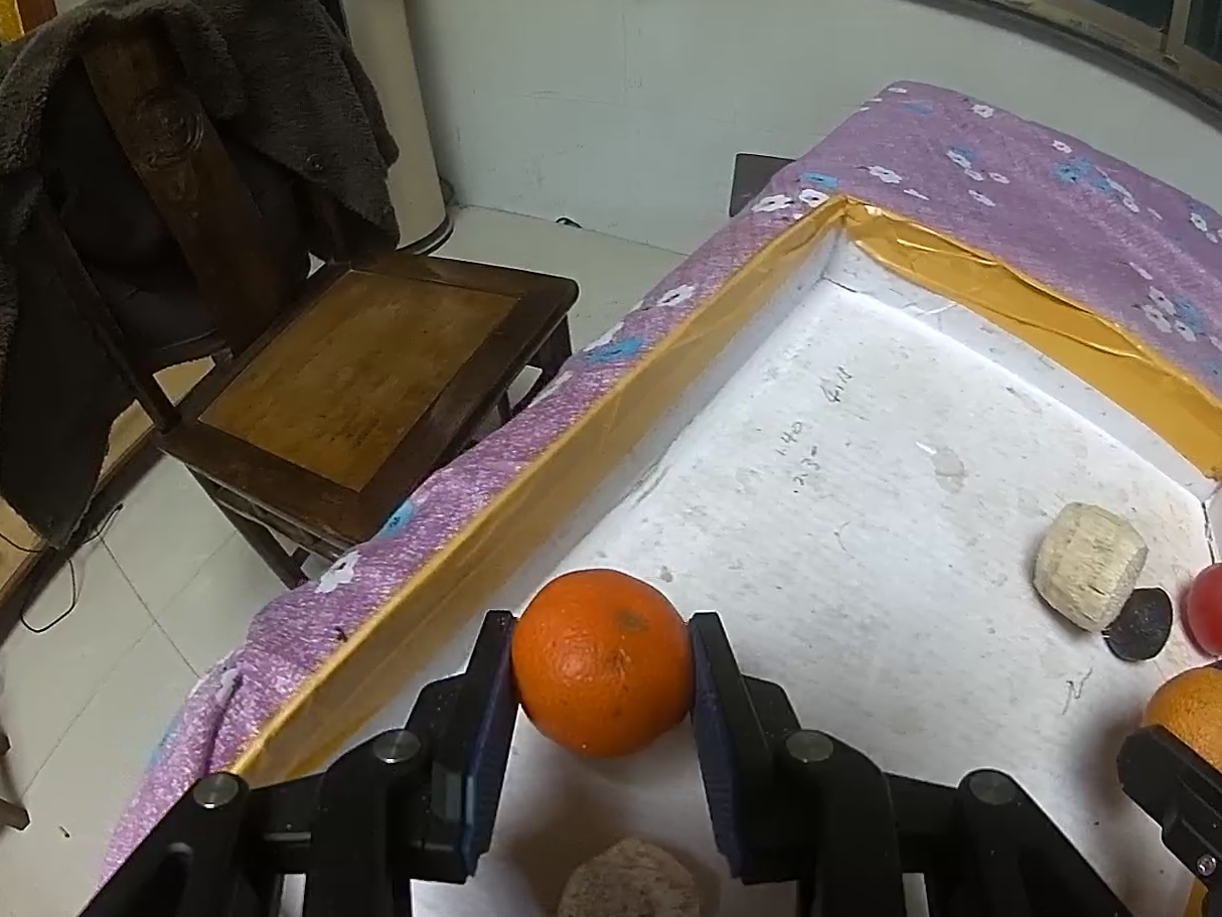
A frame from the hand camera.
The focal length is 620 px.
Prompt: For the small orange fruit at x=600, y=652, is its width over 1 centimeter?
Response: yep

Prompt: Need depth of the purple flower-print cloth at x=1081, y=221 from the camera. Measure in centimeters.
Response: ~31.6 centimeters

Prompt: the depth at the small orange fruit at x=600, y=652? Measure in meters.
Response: ~0.096 meters

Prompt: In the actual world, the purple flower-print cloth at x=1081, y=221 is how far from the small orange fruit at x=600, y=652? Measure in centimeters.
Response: ~45.2 centimeters

